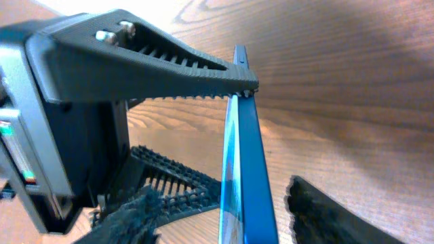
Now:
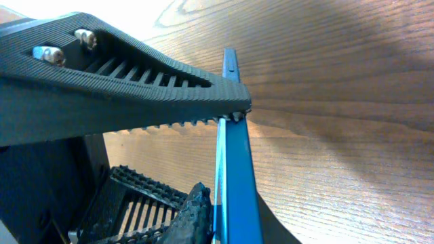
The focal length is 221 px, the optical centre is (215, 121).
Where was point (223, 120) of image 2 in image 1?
moved
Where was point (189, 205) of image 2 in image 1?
on the gripper
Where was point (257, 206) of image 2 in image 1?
on the gripper
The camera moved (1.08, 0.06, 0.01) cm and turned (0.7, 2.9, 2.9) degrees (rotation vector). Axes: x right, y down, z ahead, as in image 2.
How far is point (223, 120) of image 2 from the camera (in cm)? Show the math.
Match in image 1: it moved, so can't triangulate
Depth ≈ 7.8 cm
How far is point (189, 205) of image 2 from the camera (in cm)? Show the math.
Match in image 1: it moves with the camera, so can't triangulate
Depth ≈ 7.5 cm
